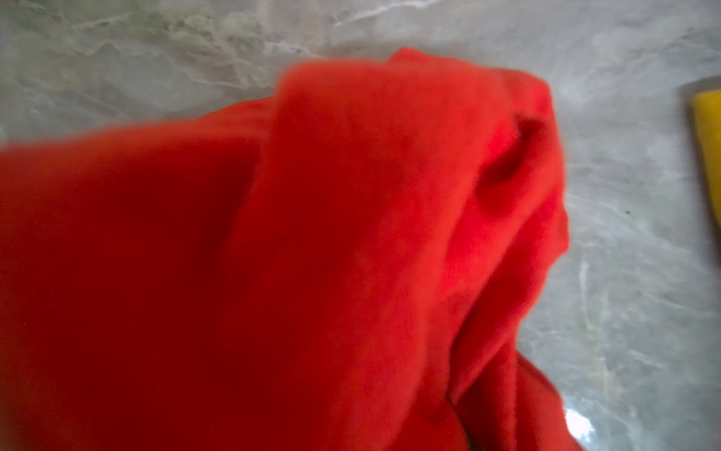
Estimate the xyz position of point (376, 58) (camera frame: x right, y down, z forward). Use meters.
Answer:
(0.008, -0.070, 0.114)

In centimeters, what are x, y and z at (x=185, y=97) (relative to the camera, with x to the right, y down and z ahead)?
(-7.8, -5.3, 11.4)

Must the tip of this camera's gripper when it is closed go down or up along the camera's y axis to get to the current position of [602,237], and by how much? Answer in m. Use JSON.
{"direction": "up", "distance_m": 0.045}

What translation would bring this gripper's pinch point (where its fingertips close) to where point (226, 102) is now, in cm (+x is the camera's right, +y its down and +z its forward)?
(-5.9, -10.1, 1.9)

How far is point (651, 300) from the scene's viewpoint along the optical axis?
10.8 cm

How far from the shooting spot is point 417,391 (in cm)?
7.5

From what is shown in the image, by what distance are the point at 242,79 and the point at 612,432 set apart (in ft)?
0.70

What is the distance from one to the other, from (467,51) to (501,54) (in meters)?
0.01

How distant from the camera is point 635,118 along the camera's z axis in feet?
0.37

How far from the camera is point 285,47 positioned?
0.376 feet

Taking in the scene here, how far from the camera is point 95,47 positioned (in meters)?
0.12

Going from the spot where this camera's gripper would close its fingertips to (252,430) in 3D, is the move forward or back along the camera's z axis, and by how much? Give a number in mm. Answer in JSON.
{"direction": "back", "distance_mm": 26}

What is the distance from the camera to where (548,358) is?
0.11m

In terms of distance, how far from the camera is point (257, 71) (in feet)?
0.37

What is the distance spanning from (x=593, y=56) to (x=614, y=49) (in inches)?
0.40

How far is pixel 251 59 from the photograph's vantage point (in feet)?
0.38

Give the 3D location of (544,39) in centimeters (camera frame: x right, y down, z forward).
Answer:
(8.4, -7.8, 11.4)

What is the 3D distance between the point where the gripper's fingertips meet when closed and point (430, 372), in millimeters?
28

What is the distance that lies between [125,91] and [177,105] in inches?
0.96

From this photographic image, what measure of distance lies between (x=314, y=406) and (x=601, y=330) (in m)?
0.12

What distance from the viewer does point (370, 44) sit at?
114 mm
